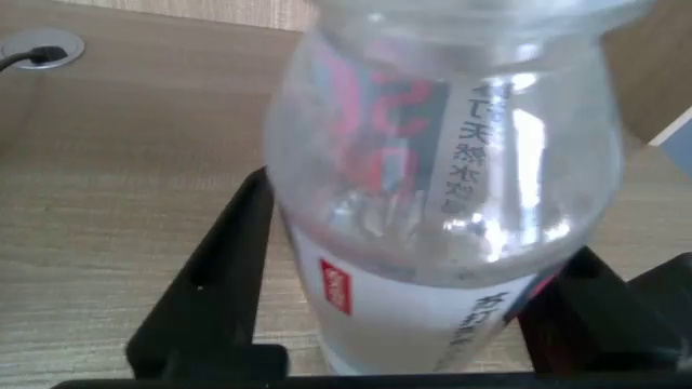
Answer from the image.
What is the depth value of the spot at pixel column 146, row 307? 174mm.
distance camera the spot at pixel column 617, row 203 303mm.
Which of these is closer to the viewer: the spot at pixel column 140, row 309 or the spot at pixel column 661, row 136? The spot at pixel column 140, row 309.
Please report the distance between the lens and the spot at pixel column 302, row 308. 194mm.
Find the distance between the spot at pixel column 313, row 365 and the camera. 179mm.
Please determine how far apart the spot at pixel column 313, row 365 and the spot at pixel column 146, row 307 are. 89mm.
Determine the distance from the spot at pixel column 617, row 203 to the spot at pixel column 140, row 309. 367mm.
